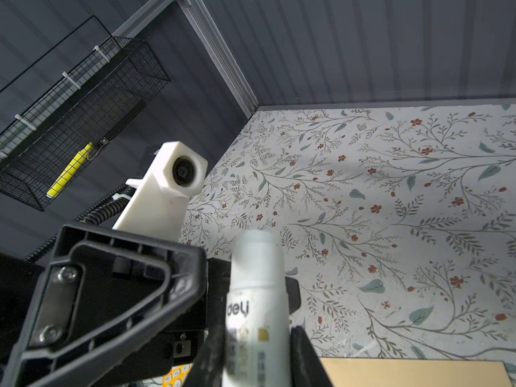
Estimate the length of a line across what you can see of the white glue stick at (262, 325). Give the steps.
Actual size ≈ 2.3 cm
Endpoints: (225, 325), (288, 325)
Apparent size = 288 − 225 = 63 px
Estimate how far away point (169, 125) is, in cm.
70.2
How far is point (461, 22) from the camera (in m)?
0.372
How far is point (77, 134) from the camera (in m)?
0.549
